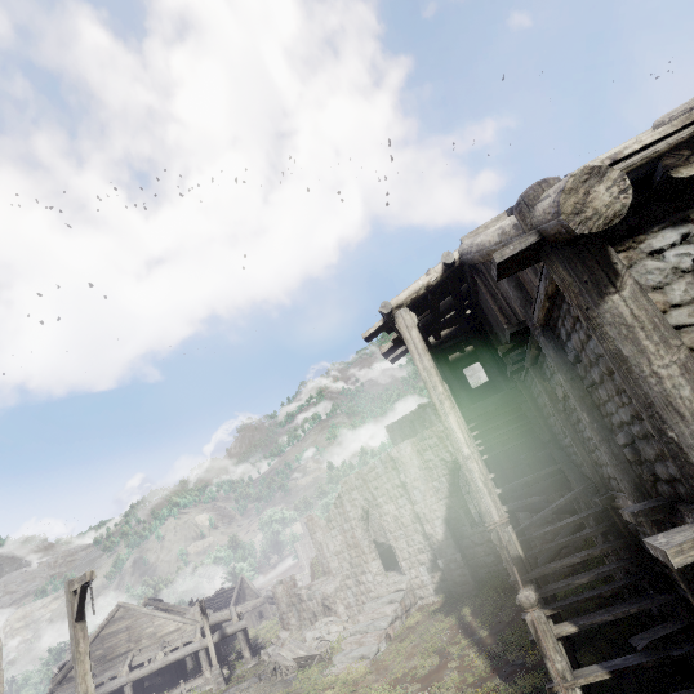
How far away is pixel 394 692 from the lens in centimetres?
1432

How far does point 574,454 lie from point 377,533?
97.4 ft

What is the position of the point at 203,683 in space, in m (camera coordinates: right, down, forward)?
(-8.95, 20.96, 25.44)

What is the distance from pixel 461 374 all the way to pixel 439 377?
679cm

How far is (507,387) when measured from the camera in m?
12.7

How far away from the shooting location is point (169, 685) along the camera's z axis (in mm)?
25957

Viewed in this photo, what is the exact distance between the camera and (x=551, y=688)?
5.90 m

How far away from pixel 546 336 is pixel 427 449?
1570 cm

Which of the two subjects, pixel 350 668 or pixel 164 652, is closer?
pixel 350 668

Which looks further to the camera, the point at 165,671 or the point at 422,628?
the point at 165,671

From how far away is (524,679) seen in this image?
1097cm

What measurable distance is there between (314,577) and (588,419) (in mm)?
40341

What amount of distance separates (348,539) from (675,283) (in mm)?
23747

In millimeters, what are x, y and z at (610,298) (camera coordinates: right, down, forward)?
(2391, -433, 3739)

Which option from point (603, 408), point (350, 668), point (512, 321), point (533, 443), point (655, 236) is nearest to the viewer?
point (655, 236)

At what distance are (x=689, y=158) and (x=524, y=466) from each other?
1028cm

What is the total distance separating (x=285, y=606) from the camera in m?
27.1

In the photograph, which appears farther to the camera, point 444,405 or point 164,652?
point 164,652

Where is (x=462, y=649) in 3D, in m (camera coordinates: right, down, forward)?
(4.21, 11.04, 14.87)

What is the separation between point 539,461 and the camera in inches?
479

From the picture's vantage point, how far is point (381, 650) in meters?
17.9

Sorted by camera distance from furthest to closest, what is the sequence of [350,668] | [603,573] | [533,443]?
[350,668]
[533,443]
[603,573]

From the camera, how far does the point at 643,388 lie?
11.6 ft
